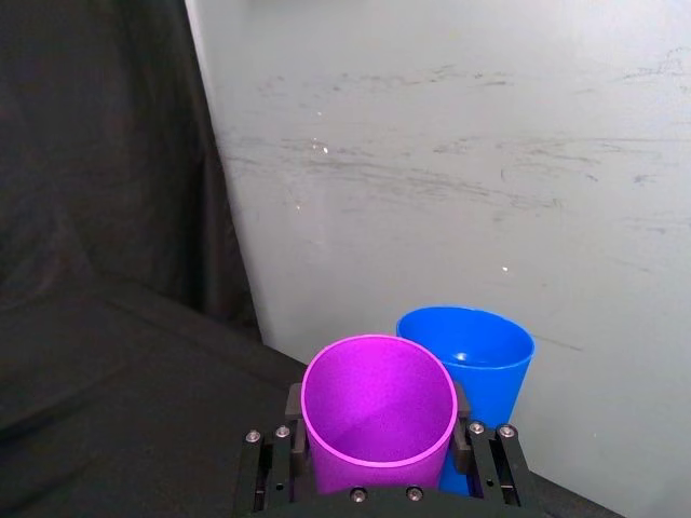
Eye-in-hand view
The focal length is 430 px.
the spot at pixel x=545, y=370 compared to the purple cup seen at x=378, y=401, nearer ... The purple cup seen at x=378, y=401.
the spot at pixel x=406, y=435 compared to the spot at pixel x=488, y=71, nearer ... The spot at pixel x=406, y=435.
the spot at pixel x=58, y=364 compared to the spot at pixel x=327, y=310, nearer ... The spot at pixel x=58, y=364.
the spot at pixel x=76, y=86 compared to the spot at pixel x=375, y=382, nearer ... The spot at pixel x=375, y=382.
